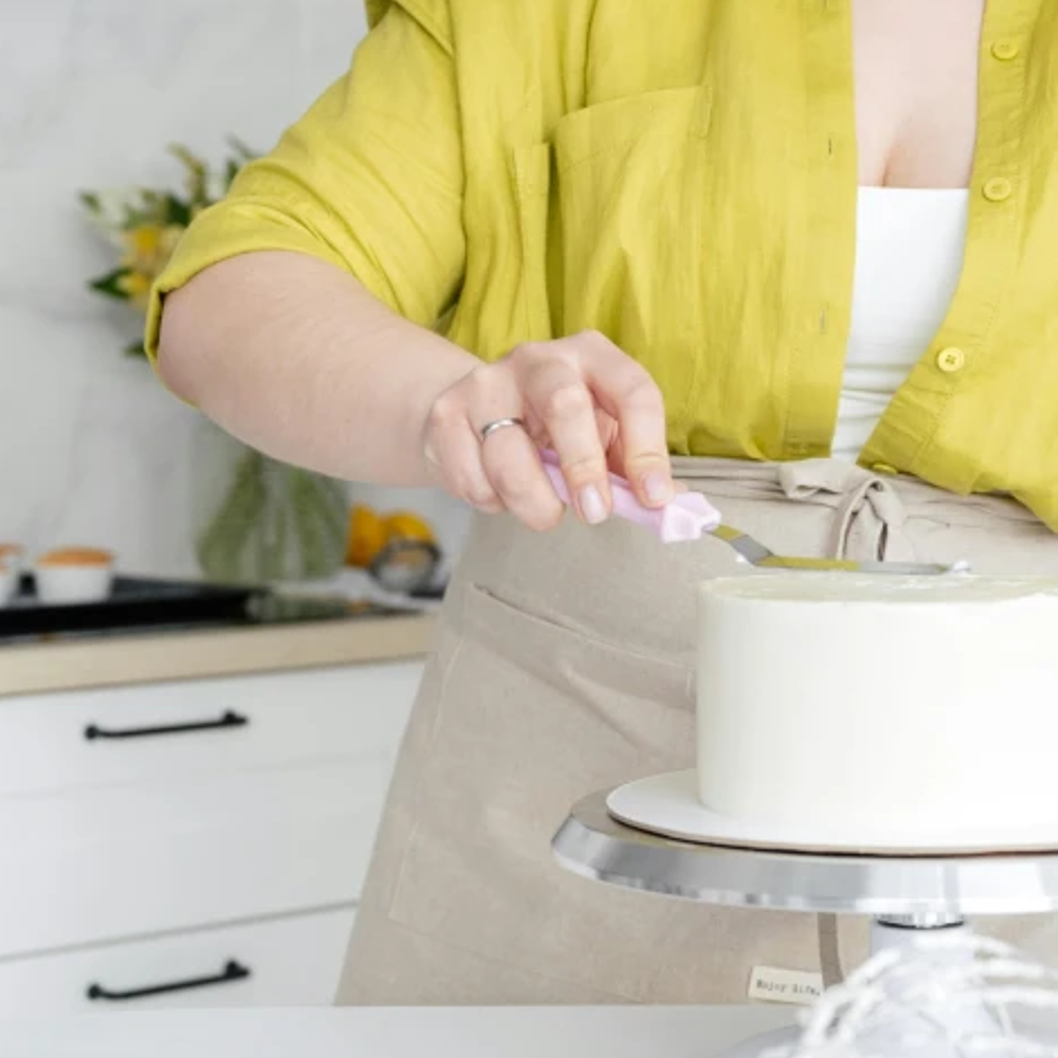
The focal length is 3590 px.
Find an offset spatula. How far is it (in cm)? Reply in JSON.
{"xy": [749, 551], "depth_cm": 181.6}
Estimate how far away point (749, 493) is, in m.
2.13
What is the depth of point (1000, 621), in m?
1.63
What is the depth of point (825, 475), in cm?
207.7
